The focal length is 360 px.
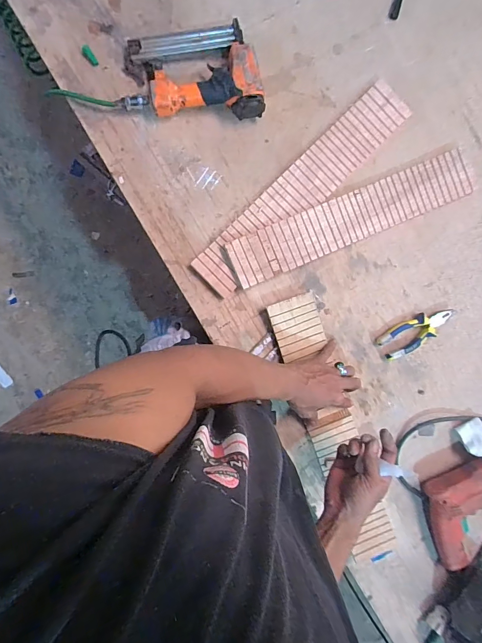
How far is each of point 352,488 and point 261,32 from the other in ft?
2.619

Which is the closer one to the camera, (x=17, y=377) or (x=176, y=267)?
(x=176, y=267)

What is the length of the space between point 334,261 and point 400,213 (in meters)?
0.159

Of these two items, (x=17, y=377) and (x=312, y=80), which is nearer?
(x=312, y=80)

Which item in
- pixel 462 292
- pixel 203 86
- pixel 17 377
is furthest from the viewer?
pixel 17 377

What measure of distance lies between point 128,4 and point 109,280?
90.9 centimetres

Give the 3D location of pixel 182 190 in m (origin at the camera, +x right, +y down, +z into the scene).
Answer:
(-0.108, -0.241, 0.657)

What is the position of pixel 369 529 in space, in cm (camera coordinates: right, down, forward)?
(24.3, 39.3, 67.2)

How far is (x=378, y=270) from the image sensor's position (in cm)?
68.8

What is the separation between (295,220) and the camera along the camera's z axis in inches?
25.74

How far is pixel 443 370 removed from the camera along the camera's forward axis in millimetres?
684

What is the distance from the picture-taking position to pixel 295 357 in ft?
2.157

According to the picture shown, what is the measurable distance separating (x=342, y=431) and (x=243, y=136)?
580mm

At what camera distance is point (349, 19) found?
668 mm

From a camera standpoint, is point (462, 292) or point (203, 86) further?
point (462, 292)

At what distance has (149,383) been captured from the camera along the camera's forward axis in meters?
0.280

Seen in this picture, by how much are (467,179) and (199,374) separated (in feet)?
2.168

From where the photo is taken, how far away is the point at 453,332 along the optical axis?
2.228ft

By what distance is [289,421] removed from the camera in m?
0.662

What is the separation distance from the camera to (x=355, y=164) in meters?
0.672

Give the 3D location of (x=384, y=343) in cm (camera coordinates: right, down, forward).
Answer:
(27.2, 4.2, 67.4)

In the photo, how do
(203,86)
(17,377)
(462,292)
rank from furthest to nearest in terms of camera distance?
(17,377) > (462,292) > (203,86)

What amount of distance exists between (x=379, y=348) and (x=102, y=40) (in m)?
0.755
